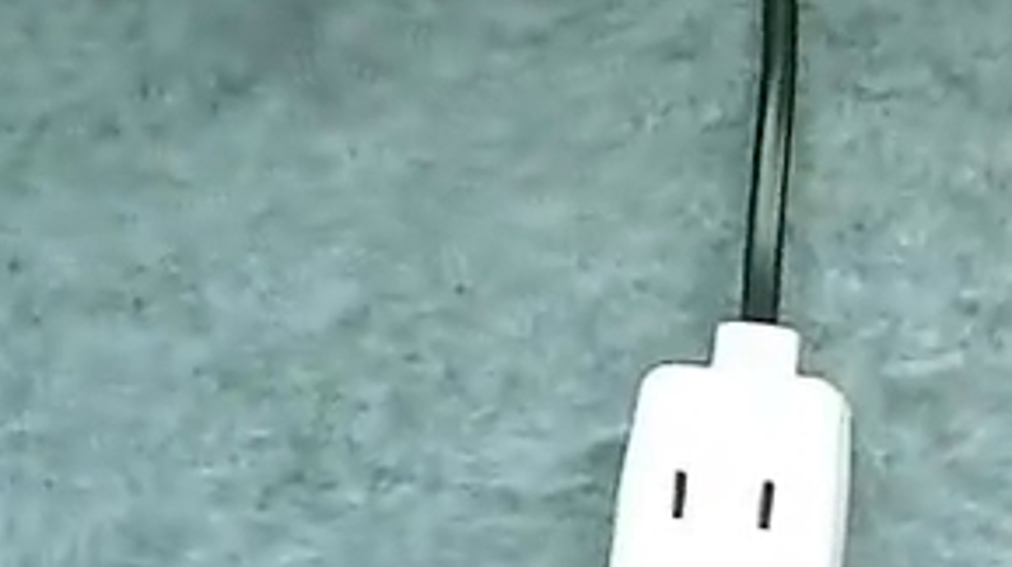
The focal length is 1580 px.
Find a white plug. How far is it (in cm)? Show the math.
Position in the image: (726, 565)
Endpoints: (616, 517), (843, 540)
Size in the image = √((843 − 616)² + (540 − 517)²) = 228 px
Real size ≈ 3.1 cm
Depth = focal length × real size ÷ size in the image = 1580 × 3.1 ÷ 228 = 21.5 cm
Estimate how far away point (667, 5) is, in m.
0.247
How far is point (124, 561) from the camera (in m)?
0.261
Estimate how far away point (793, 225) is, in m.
0.236
